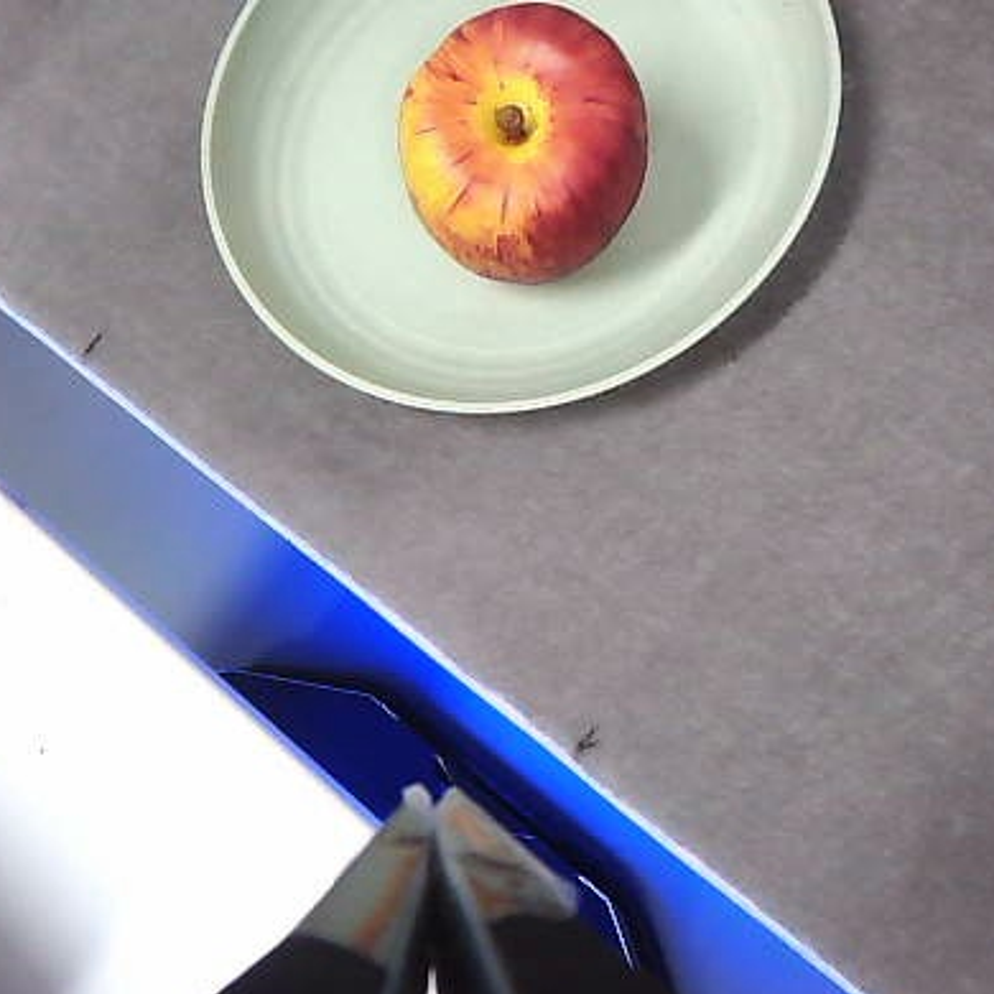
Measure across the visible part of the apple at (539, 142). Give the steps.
Real size ~ 6.9 cm
Edges: (401, 142), (646, 142)
Apparent size = 646 - 401 = 245 px
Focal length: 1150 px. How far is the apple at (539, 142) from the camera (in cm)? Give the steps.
Depth = focal length * real size / apparent size = 1150 * 6.9 / 245 = 32.4 cm
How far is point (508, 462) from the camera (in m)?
0.365
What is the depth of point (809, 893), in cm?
32.0
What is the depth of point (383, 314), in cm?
38.4
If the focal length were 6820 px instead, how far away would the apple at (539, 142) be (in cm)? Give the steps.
Depth = focal length * real size / apparent size = 6820 * 6.9 / 245 = 192.1 cm
